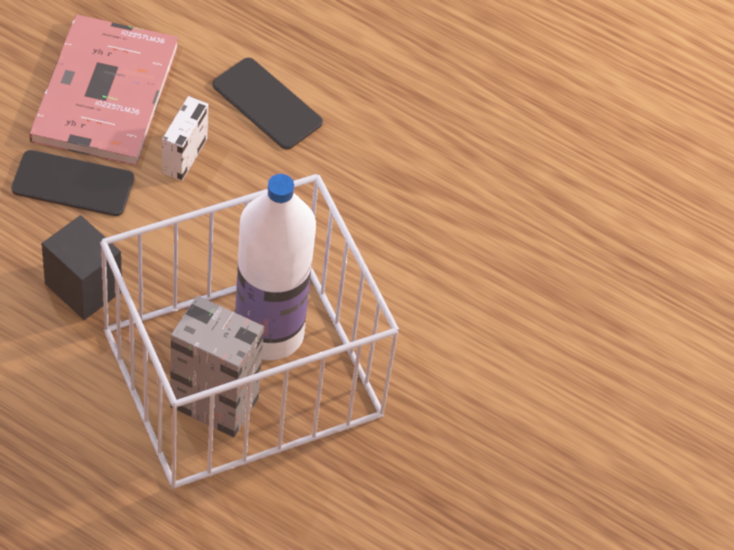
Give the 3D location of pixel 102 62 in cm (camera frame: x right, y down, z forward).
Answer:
(-35.5, -28.5, 283.5)

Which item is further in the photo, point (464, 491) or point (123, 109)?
point (123, 109)

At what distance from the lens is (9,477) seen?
2.50m

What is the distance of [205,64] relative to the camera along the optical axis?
9.424ft

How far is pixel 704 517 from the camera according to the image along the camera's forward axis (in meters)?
2.55

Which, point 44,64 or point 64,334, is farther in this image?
point 44,64

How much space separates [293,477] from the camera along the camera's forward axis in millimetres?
2534

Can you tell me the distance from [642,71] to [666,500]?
2.191 feet

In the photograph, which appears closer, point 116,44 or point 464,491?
point 464,491

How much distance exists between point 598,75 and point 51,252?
0.82 metres

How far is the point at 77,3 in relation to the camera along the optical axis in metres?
2.91

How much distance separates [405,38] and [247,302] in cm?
56.9

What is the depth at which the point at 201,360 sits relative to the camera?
8.028 ft

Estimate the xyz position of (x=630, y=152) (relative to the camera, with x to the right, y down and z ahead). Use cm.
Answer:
(35.5, -16.5, 284.8)

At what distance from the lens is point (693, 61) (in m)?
2.94

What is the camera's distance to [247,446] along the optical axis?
8.215ft

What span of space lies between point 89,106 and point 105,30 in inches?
5.20
